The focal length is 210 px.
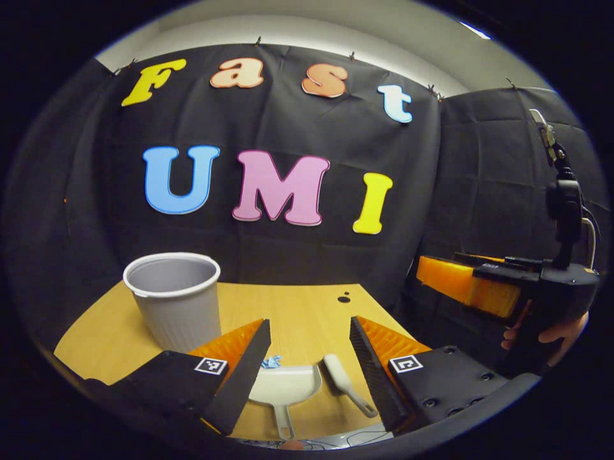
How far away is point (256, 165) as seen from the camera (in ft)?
1.909

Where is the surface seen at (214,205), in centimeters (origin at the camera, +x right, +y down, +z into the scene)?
(-28.8, -8.8, 58.9)

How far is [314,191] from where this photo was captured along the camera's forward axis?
643mm

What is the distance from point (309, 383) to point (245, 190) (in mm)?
608

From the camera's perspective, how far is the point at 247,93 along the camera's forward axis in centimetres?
52.8

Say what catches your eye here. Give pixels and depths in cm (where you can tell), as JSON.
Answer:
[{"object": "grey bin", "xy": [177, 299]}, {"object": "wooden desktop", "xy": [293, 312], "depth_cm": 57.0}, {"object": "white broom", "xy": [345, 384], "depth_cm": 28.6}, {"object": "small white dustpan", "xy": [286, 390]}]

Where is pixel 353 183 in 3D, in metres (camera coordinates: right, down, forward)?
(0.161, -0.183, 0.679)

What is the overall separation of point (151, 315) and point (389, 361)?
14.30 inches

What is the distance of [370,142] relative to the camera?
0.664 meters

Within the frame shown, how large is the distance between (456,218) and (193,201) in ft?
3.212

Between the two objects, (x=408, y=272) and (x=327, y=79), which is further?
(x=408, y=272)

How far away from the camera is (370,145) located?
666 millimetres

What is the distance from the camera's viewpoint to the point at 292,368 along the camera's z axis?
349 mm

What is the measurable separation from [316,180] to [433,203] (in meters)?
0.551

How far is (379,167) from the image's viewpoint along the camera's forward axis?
0.692m

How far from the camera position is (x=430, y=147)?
2.374 ft

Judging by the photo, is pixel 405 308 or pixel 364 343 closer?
pixel 364 343
